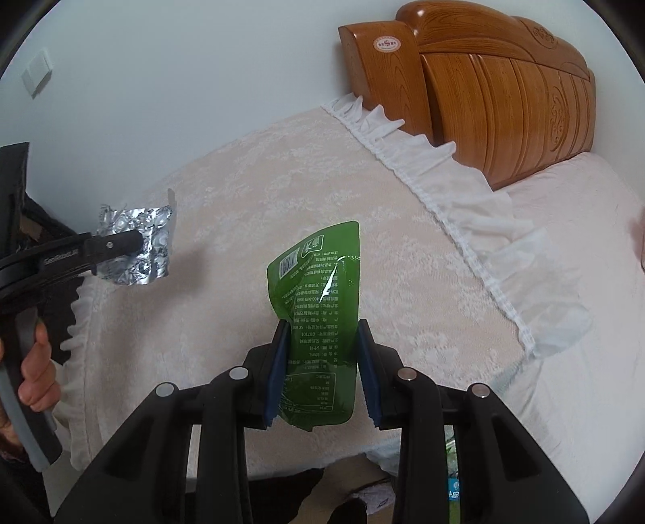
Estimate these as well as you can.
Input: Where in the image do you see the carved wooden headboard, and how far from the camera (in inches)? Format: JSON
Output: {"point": [503, 100], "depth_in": 16}
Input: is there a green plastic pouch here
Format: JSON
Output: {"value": true}
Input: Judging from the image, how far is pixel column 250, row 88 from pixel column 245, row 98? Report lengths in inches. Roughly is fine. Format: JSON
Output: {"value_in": 1}
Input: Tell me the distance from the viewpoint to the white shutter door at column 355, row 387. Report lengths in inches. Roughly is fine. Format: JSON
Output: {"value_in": null}
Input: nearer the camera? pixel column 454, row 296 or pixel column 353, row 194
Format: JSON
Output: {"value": "pixel column 454, row 296"}
